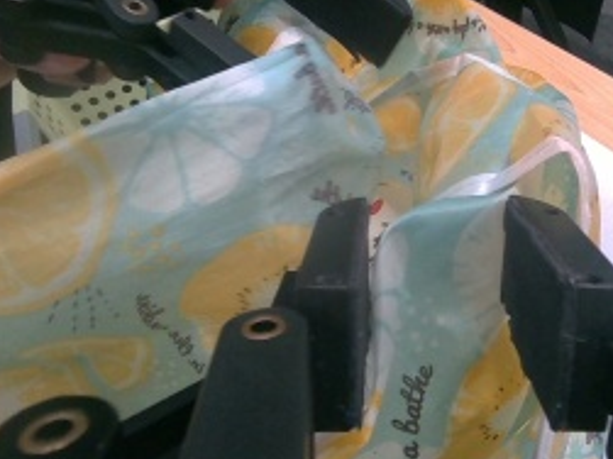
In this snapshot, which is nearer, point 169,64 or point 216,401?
point 216,401

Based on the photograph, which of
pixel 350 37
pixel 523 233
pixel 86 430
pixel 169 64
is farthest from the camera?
pixel 350 37

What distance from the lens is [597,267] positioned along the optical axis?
0.071 metres

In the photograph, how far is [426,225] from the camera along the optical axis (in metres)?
0.098

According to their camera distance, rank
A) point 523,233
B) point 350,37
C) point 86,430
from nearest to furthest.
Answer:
point 86,430 < point 523,233 < point 350,37

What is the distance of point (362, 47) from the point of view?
186 mm

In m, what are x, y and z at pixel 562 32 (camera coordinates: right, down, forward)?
(0.677, -0.523, 1.303)

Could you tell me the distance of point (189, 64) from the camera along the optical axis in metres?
0.151

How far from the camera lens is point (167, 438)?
6.6 centimetres

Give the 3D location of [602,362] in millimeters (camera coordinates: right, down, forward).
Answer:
(41, 19, 68)

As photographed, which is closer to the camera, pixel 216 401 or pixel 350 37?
pixel 216 401

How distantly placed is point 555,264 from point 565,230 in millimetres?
12

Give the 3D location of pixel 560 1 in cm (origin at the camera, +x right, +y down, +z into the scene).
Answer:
(64.7, -58.6, 125.5)

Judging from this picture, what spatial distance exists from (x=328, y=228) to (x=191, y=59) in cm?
8.3

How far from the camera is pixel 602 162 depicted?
1.229 ft

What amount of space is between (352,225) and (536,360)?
0.121 ft

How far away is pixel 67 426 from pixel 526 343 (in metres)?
0.064

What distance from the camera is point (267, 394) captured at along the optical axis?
59mm

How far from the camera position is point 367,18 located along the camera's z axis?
18.0 cm

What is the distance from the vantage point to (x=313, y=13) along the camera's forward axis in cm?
18.8

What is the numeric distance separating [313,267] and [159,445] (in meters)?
0.030

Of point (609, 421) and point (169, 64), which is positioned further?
point (169, 64)
